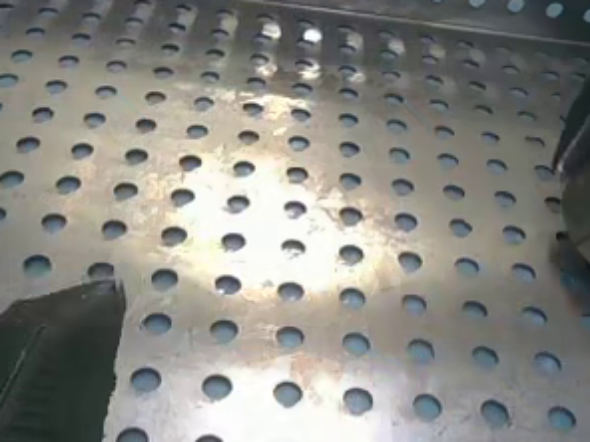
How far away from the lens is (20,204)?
0.199 meters

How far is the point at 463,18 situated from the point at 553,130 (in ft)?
0.221

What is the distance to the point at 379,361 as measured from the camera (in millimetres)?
174

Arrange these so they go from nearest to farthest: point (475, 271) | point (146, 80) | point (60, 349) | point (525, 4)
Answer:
point (60, 349)
point (475, 271)
point (146, 80)
point (525, 4)

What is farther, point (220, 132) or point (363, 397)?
point (220, 132)

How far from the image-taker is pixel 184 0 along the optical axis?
0.939 ft

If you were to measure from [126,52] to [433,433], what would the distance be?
6.34 inches

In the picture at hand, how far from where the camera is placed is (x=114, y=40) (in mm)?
261

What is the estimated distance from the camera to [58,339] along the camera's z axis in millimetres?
81

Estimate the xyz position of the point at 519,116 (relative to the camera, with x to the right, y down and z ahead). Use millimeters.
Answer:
(74, -34, 256)

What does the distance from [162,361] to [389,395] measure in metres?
0.050

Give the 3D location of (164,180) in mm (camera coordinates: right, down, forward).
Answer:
(-35, -11, 213)

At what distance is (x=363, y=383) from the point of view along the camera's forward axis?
0.170 meters

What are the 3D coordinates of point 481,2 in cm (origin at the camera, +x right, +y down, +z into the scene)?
(7.1, -8.3, 29.5)

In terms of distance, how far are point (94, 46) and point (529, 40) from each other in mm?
159

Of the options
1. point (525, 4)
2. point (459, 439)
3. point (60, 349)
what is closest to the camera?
point (60, 349)

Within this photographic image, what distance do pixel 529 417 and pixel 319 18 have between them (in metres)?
0.171

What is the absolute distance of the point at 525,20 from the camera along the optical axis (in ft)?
0.977

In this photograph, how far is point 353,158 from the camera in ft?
0.749

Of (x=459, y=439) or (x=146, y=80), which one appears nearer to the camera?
(x=459, y=439)

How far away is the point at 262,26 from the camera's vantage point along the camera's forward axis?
0.277m

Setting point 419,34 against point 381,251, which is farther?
point 419,34
